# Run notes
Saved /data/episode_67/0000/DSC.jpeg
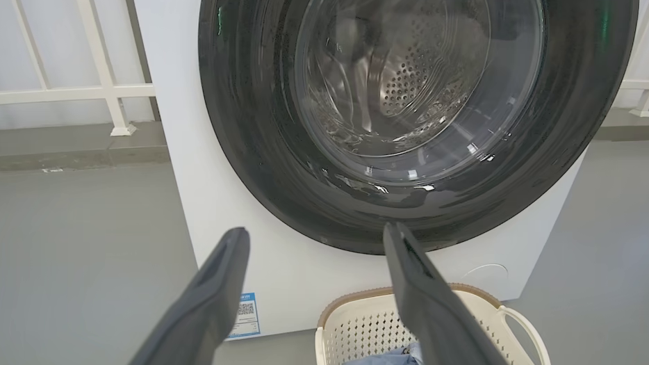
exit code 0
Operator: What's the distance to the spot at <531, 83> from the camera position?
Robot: 16.5 inches
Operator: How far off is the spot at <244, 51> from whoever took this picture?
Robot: 13.6 inches
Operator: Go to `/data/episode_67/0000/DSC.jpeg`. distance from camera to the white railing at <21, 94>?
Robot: 42.7 inches
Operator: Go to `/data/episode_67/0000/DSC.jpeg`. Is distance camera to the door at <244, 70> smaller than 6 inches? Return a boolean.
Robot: false
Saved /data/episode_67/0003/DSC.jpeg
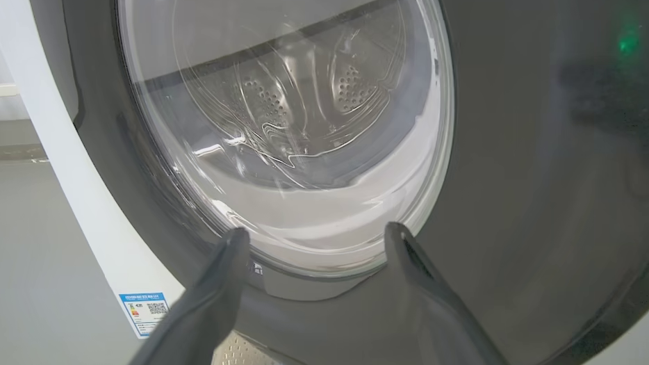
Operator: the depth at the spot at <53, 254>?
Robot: 31.0 inches
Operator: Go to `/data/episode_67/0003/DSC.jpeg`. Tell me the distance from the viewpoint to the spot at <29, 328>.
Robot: 24.7 inches
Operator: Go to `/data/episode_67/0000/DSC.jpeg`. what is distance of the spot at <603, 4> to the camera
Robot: 13.8 inches
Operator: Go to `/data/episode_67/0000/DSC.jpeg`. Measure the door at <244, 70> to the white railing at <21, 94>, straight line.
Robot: 46.3 inches
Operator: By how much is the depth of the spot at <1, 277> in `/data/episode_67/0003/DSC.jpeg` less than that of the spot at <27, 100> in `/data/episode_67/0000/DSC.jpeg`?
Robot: 14.4 inches
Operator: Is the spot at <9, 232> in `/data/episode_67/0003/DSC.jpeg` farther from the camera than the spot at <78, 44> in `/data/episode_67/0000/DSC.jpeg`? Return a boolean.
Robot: false
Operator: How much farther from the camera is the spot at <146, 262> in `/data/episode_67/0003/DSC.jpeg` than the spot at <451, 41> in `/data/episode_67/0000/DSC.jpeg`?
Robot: 2.5 inches
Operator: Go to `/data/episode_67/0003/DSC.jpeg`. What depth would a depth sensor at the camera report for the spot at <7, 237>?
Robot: 32.5 inches
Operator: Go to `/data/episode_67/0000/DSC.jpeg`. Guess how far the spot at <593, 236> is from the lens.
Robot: 34.4 inches
